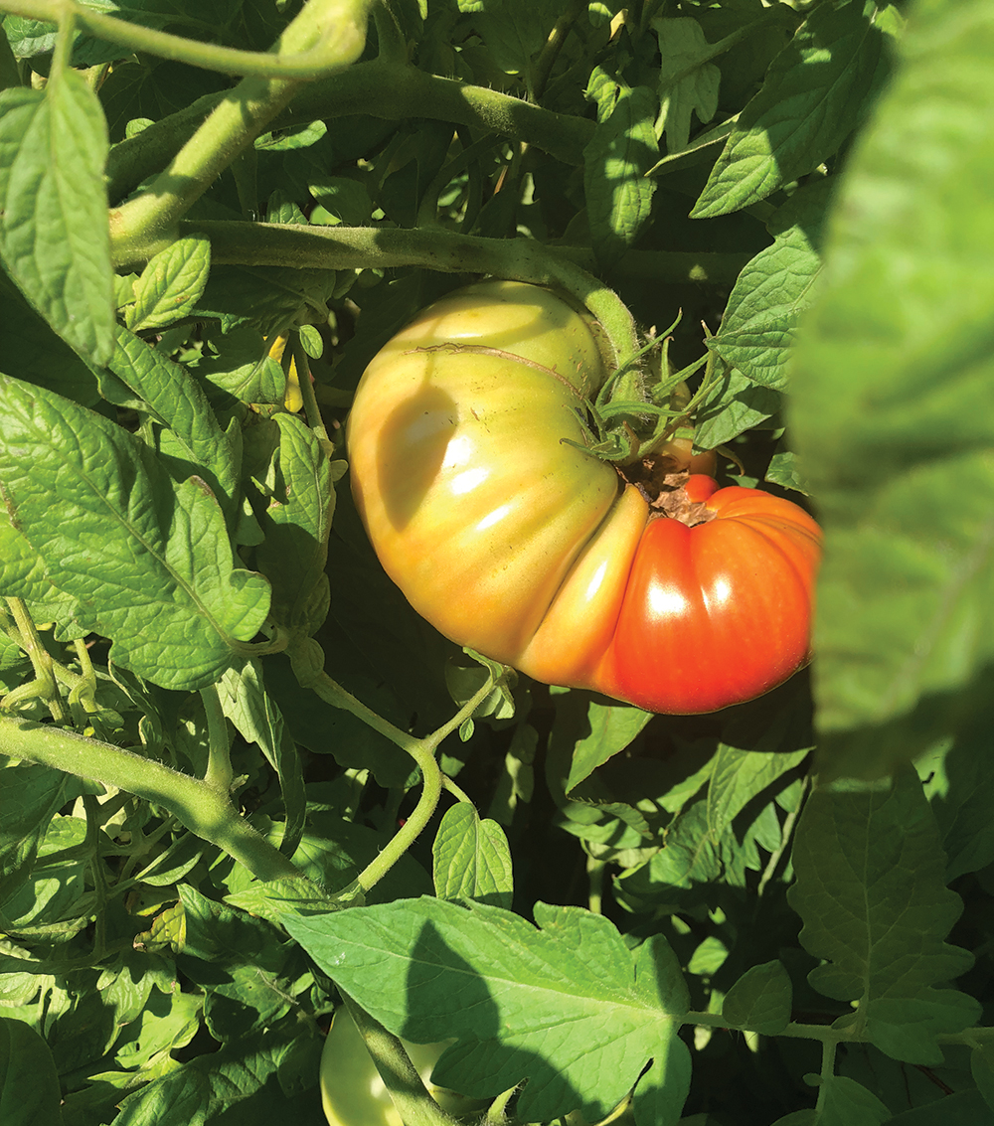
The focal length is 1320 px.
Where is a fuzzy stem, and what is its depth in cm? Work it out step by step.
Pixel: (424, 255)
Edge pixels: (181, 226), (620, 299)
Apparent span = sqrt((620 - 181)**2 + (299 - 226)**2) = 445 px
Physical span ~ 10.9 cm
Depth = focal length * physical span / apparent span = 1320 * 10.9 / 445 = 32.3 cm
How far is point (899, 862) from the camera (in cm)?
30.0
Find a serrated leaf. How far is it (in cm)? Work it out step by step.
Pixel: (881, 914)
Edge pixels: (849, 790), (920, 1063)
Apparent span = sqrt((920 - 849)**2 + (1063 - 790)**2) = 282 px
Physical span ~ 6.4 cm
Depth = focal length * physical span / apparent span = 1320 * 6.4 / 282 = 30.0 cm
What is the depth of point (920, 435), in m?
0.15
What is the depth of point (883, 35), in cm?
28.1
